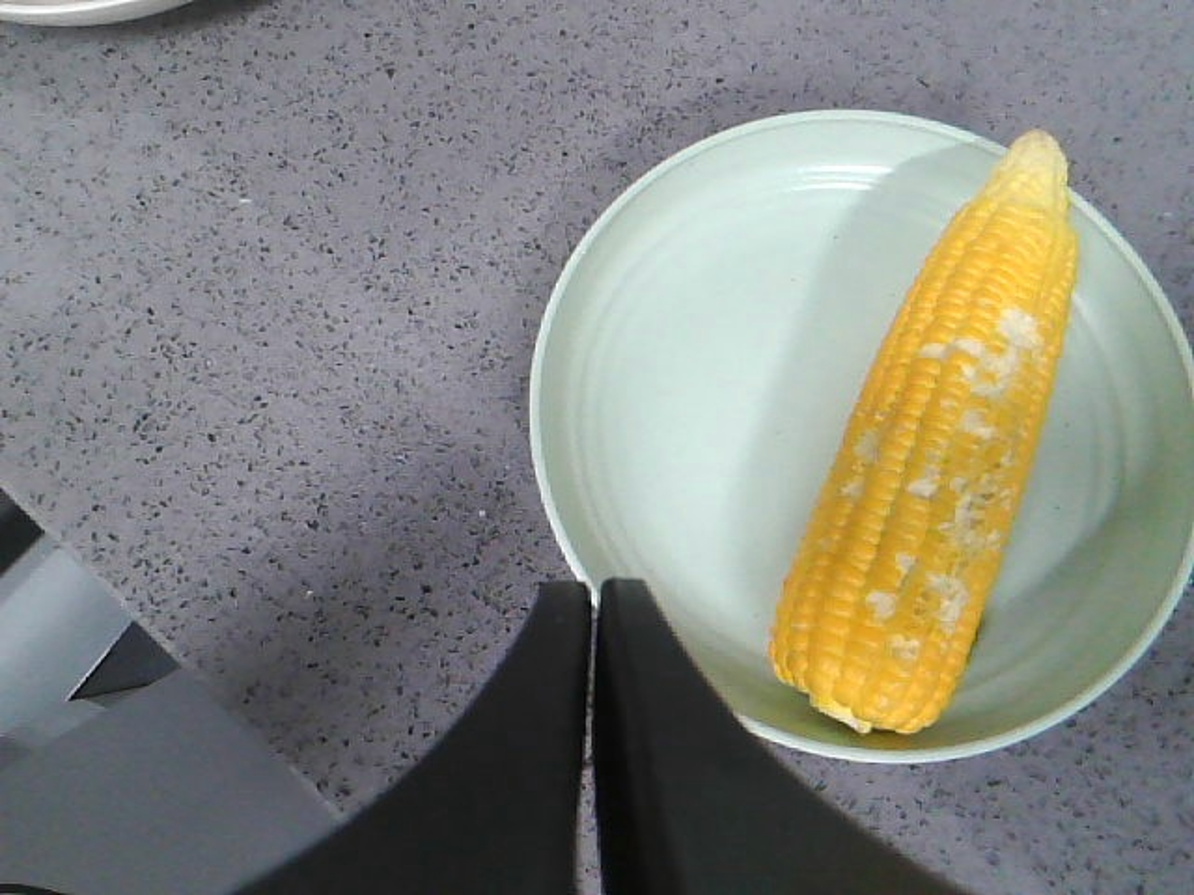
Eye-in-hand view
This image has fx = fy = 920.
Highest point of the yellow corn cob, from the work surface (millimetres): 67
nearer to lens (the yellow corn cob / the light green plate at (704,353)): yellow corn cob
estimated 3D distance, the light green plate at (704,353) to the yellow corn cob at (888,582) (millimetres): 98
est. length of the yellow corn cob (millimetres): 170
